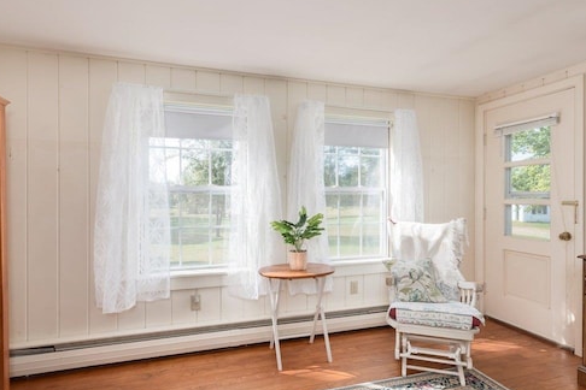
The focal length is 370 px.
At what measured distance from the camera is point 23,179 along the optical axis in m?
2.68

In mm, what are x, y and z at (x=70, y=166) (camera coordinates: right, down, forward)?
(-1680, -209, 2783)

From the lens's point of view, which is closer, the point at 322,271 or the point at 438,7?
the point at 438,7

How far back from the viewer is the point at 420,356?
2794 mm

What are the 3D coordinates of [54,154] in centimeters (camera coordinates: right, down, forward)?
(-177, -30, 275)

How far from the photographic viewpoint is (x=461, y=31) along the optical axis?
2461 mm

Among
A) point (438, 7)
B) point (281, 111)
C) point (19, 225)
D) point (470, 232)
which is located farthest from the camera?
point (470, 232)

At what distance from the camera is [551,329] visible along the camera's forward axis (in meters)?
3.20

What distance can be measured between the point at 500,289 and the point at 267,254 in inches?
97.7

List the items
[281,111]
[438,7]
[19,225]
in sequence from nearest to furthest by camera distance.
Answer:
[438,7]
[19,225]
[281,111]

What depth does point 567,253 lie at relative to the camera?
10.2ft

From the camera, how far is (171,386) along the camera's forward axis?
250 centimetres

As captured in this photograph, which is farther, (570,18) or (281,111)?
(281,111)

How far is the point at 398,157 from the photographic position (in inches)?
143

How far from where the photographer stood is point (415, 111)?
12.4 ft

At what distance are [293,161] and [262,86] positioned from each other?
28.5 inches

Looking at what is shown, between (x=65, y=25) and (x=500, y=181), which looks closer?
(x=65, y=25)

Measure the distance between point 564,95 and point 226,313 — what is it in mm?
3450

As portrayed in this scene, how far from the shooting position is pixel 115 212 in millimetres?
2751

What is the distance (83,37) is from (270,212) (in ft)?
6.00

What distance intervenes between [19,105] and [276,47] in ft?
6.23

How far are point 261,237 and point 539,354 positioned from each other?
2.51m

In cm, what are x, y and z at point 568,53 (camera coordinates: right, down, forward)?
(209, -107, 281)
